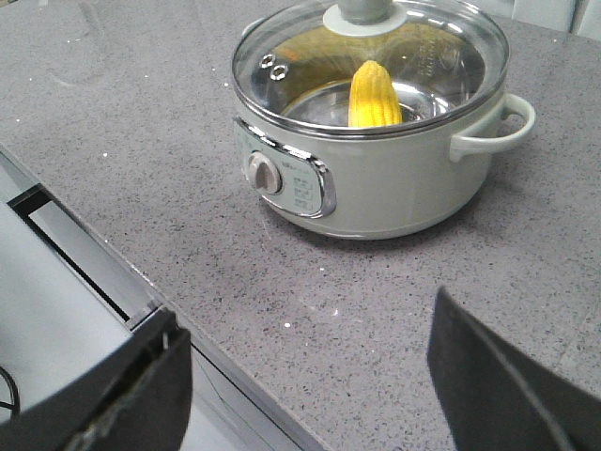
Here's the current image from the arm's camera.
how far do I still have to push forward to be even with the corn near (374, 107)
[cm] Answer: 33.1
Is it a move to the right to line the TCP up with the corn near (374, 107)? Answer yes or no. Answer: Yes.
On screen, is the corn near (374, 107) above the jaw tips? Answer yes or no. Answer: Yes.
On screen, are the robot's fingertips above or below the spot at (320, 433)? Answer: Above.
